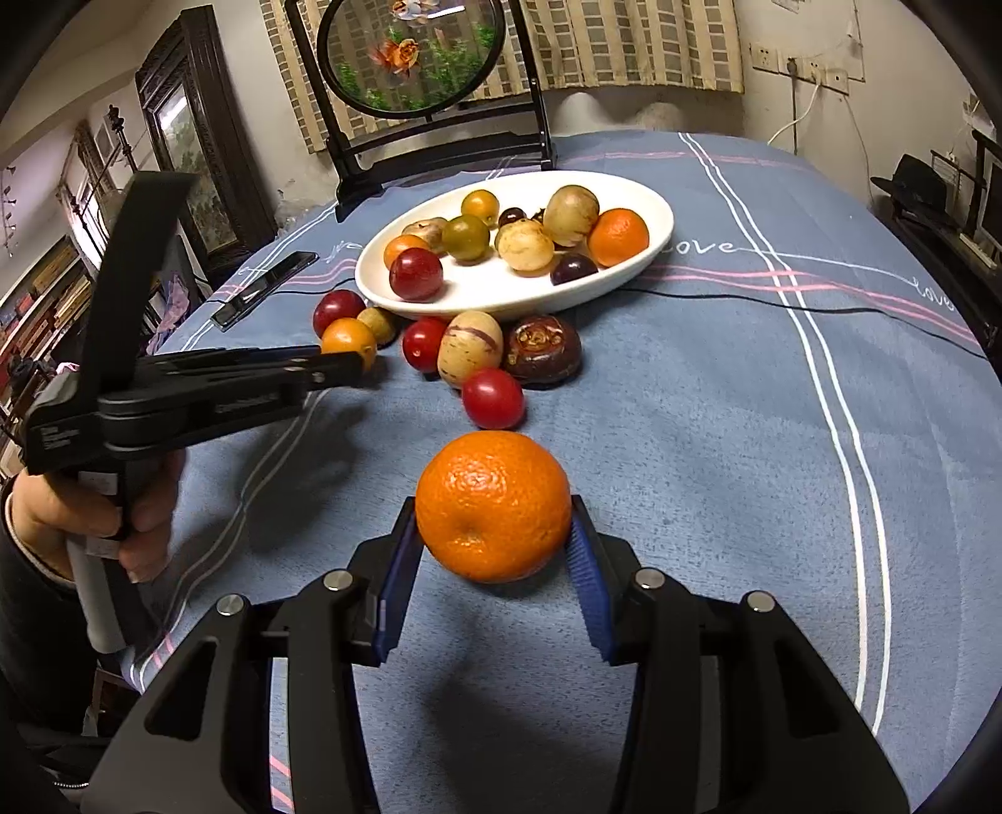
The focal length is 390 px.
Would moving the black phone a bit to the left, as the camera sees it, bring it sideways closer to the small red tomato located at column 492, row 397?
a: no
b: yes
a

To set a block down between the dark brown fruit located at column 540, row 345 and the black phone in the image, which side of the black phone should it go on, left or right?
a: right
b: left
a

If this image loads line by line from the bottom up, which of the black phone or the mandarin located at column 492, row 504 appears on screen first?
a: the black phone
b: the mandarin
b

